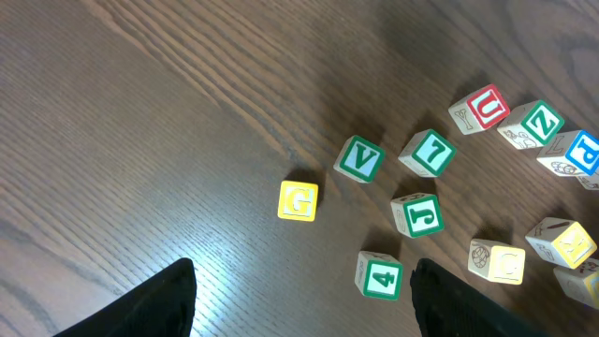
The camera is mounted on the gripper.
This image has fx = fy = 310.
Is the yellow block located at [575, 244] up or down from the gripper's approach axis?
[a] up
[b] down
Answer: [b]
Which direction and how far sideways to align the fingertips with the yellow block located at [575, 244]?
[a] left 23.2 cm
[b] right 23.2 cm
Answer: [b]
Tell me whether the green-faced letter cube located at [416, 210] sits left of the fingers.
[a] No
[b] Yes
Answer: [a]
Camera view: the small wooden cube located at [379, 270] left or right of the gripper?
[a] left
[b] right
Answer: [b]
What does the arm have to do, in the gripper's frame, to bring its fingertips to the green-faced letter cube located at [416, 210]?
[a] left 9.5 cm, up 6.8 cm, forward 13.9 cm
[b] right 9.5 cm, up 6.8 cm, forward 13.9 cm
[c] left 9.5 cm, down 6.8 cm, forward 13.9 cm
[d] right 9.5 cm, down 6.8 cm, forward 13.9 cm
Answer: [d]
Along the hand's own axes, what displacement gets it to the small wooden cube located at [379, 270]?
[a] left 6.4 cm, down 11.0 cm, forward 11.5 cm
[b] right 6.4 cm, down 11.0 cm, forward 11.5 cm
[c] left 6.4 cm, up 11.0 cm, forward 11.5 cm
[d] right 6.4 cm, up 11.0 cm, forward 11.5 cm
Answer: [b]
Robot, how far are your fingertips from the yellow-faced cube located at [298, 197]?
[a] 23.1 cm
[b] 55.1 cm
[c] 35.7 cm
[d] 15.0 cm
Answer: [d]
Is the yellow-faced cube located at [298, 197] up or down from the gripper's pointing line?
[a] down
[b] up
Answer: [a]
